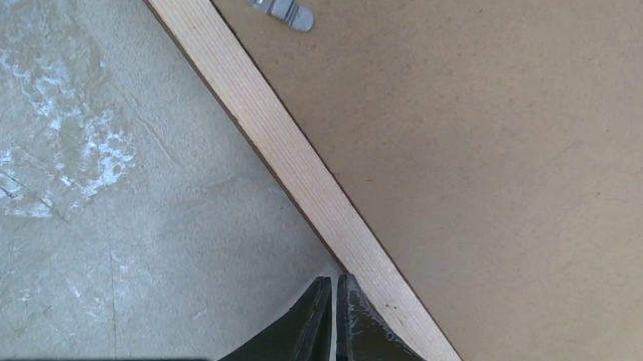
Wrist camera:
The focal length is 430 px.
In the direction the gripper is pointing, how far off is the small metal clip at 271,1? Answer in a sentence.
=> The forward offset of the small metal clip at 271,1 from the gripper's fingertips along the gripper's pointing direction is 65mm.
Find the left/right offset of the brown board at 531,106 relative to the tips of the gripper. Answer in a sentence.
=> The arm's lateral step to align the jaws with the brown board at 531,106 is 79mm to the right.
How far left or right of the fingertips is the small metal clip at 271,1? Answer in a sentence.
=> Compared with the fingertips, the small metal clip at 271,1 sits off to the side by 21mm to the left.
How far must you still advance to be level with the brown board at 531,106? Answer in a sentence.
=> Moving straight along its axis, the tool tip reaches the level of the brown board at 531,106 after 70mm.
